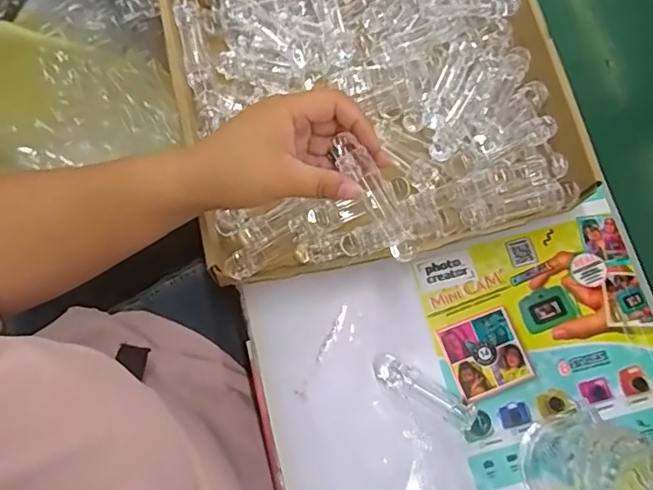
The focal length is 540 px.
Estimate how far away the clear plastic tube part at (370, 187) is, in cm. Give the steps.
Edge pixels: (337, 134), (413, 253)
Physical size: about 9.6 cm
Size in the image = sqrt((413 - 337)^2 + (253 - 134)^2) = 141 px
Distance from the camera = focal length * physical size / size in the image = 540 * 9.6 / 141 = 36.8 cm
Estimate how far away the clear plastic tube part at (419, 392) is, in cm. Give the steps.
Edge pixels: (373, 361), (475, 423)
Physical size: about 9.4 cm
Size in the image = sqrt((475 - 373)^2 + (423 - 361)^2) = 119 px
Distance from the camera = focal length * physical size / size in the image = 540 * 9.4 / 119 = 42.7 cm
